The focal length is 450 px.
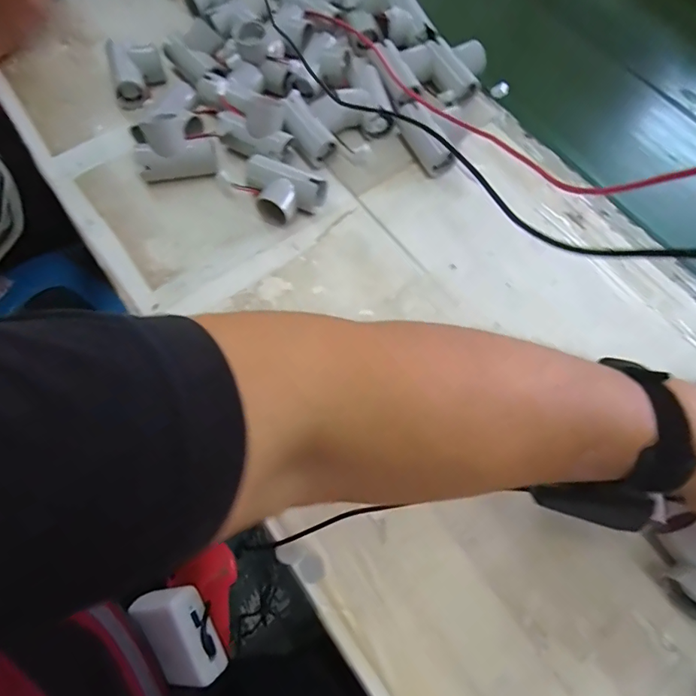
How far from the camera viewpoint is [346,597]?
320mm

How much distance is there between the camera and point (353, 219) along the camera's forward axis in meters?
0.440

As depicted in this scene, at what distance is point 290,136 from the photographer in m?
0.445

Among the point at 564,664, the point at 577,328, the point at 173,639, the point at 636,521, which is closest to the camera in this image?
the point at 636,521

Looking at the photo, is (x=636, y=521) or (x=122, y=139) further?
(x=122, y=139)

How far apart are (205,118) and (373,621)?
1.615 feet

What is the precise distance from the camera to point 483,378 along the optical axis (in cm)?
18.7

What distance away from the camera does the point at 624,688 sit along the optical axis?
30.0 cm

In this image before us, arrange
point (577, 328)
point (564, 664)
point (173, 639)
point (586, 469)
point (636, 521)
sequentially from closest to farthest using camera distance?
1. point (586, 469)
2. point (636, 521)
3. point (564, 664)
4. point (173, 639)
5. point (577, 328)

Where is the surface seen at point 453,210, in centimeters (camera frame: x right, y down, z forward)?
(10.4, -13.5, 44.0)

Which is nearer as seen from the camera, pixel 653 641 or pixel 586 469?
pixel 586 469

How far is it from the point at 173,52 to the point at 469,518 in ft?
1.845

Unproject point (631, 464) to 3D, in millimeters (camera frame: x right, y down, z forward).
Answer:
(146, 60, 231)

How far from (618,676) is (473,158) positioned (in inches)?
17.52

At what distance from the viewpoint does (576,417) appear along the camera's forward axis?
20.3 cm

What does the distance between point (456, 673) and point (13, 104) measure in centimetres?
68.1

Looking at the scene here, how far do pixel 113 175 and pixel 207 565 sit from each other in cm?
74.9

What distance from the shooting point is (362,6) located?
516 mm

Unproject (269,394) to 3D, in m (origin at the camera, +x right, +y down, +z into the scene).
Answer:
(-0.026, 0.016, 0.151)

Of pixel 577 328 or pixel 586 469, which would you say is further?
pixel 577 328

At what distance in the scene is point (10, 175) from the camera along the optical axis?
0.658 meters

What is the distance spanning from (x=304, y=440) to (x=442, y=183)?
36.7cm

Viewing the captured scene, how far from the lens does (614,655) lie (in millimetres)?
307
